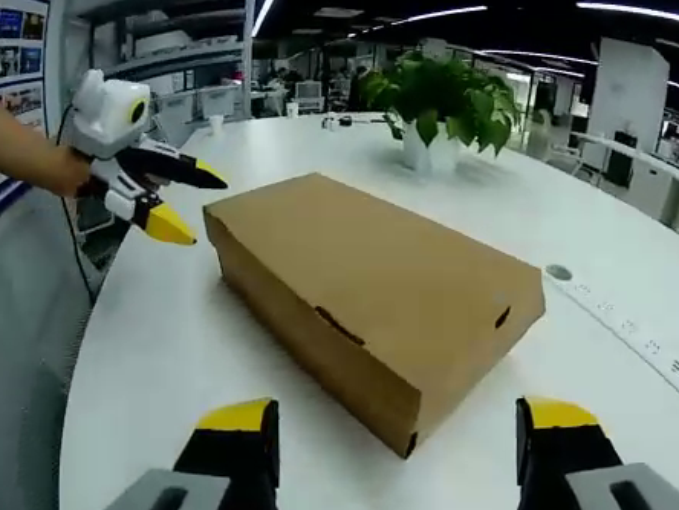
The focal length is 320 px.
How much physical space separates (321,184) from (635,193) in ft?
10.098

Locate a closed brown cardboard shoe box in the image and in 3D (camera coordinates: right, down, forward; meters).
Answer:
(366,294), at (0.016, 0.024, 0.194)

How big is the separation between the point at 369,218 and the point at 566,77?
647.9 cm

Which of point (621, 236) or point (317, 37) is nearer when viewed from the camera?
point (621, 236)

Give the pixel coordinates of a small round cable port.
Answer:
[560, 271]

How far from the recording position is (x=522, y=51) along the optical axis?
4.470 meters

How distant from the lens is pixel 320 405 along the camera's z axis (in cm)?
22.6

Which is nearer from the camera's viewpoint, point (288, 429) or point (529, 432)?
point (529, 432)

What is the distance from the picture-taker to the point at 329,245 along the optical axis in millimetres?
246

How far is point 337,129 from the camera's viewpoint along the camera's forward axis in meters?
1.209

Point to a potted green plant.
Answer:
(441, 106)

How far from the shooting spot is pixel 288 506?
0.156 meters

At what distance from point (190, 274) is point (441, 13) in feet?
20.772

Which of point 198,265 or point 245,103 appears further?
point 245,103

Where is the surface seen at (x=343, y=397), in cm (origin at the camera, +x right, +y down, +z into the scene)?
(0.0, 10.1, 21.3)

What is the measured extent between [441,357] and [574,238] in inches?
18.43

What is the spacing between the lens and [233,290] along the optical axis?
1.140 ft

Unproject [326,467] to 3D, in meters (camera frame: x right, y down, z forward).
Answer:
(-0.015, 0.140, 0.181)

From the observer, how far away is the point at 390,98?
2.076ft

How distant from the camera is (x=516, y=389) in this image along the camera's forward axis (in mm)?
220
